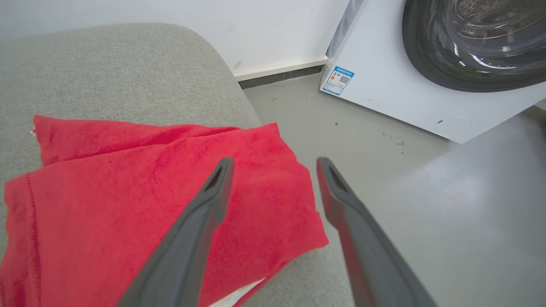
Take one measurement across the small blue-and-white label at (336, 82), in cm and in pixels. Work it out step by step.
Real span: about 10.6 cm
Edge pixels: (330, 93), (345, 69)
Apparent span = sqrt((345 - 330)^2 + (93 - 69)^2) = 28 px
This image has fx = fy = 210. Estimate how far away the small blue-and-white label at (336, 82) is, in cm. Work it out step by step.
Depth = focal length * real span / apparent span = 210 * 10.6 / 28 = 79.5 cm
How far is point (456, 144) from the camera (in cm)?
92.1
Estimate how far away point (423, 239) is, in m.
0.675
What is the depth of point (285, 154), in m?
0.205
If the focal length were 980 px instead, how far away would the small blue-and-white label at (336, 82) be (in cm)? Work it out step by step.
Depth = focal length * real span / apparent span = 980 * 10.6 / 28 = 371.0 cm
